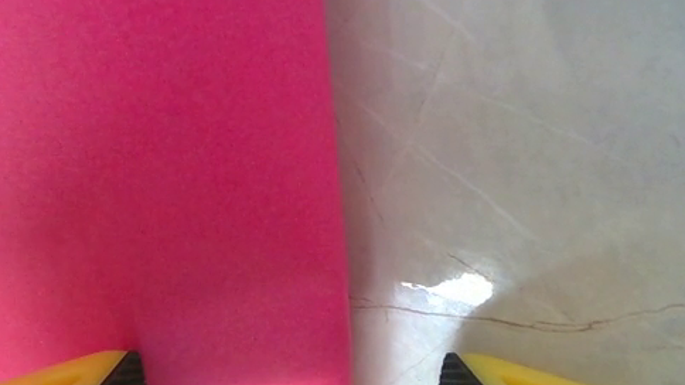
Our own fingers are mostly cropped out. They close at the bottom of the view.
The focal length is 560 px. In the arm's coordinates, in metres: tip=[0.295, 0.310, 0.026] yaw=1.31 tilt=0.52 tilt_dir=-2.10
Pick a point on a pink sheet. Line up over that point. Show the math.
Pink sheet: at (88, 149)
Where the gripper would land: (324, 344)
Offset right in the picture ~ -0.039 m
Offset up in the picture ~ 0.036 m
Picture right, in the arm's axes = (cos(yaw), sin(yaw)) = (cos(1.31), sin(1.31)) = (0.258, 0.966)
Picture up, in the arm's axes = (-sin(yaw), cos(yaw)) = (-0.966, 0.258)
Move = offset right * picture right + offset up * picture up = -0.039 * (0.258, 0.966) + 0.036 * (-0.966, 0.258) = (-0.045, -0.028) m
Target = tip + move = (0.295, 0.310) + (-0.045, -0.028) = (0.250, 0.282) m
Length of the move = sqrt((-0.045)**2 + (-0.028)**2) = 0.053 m
Lined up before the move (within 0.02 m)? 0.053 >= 0.02, so no
